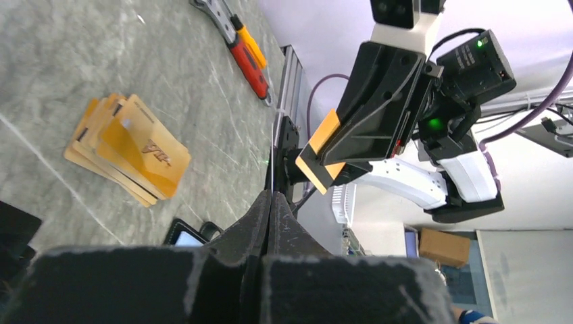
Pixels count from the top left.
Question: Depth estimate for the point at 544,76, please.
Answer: 64 centimeters

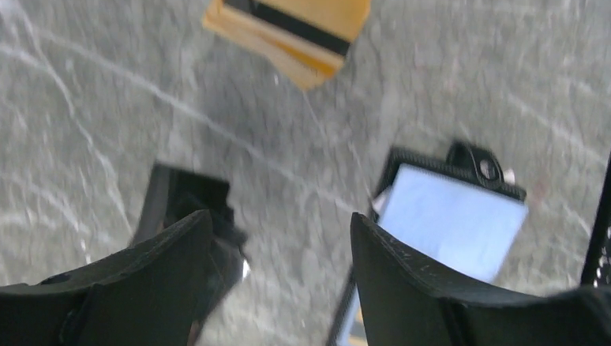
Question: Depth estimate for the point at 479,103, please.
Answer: 25 centimeters

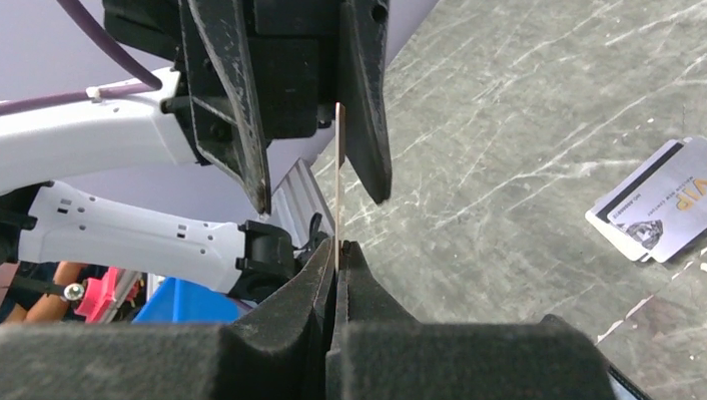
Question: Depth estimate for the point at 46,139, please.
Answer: 31 centimeters

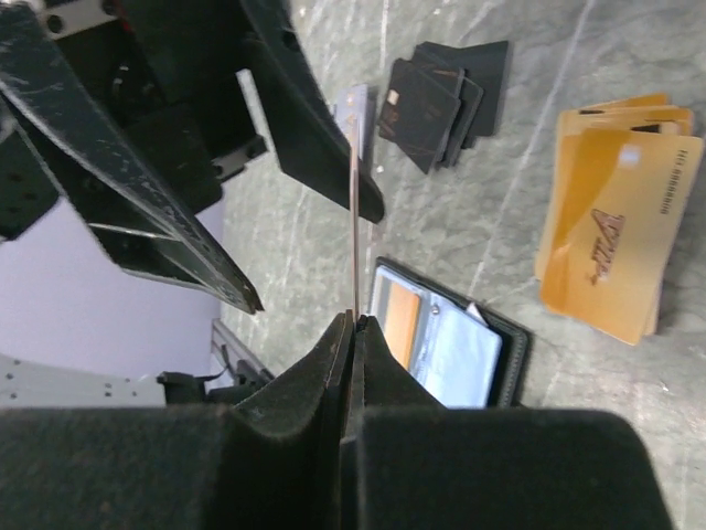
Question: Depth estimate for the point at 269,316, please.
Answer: 64 centimeters

